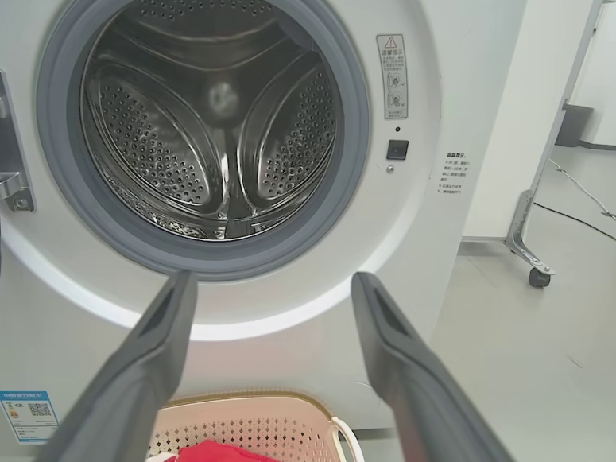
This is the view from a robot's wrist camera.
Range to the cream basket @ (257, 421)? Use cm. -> approx. 51.1cm
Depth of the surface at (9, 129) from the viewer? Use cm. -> approx. 35.3cm
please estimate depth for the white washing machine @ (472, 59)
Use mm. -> approx. 383mm
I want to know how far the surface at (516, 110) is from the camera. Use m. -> approx. 1.073m
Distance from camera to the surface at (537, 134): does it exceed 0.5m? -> yes
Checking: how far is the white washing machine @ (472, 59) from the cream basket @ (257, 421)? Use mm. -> approx. 494mm
